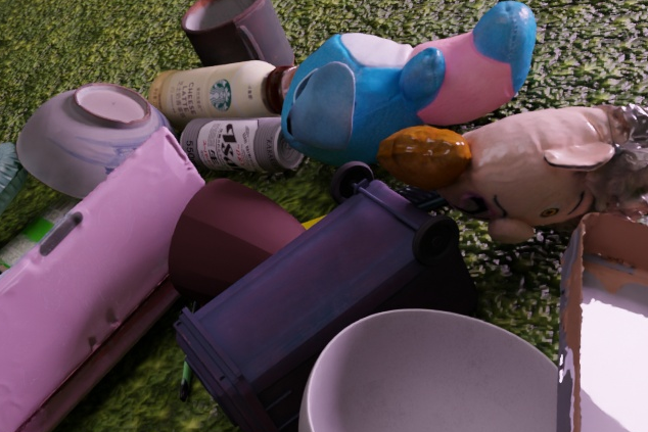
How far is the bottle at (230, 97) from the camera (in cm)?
82.2
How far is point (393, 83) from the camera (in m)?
0.650
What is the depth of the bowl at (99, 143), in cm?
79.6
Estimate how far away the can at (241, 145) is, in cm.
77.9
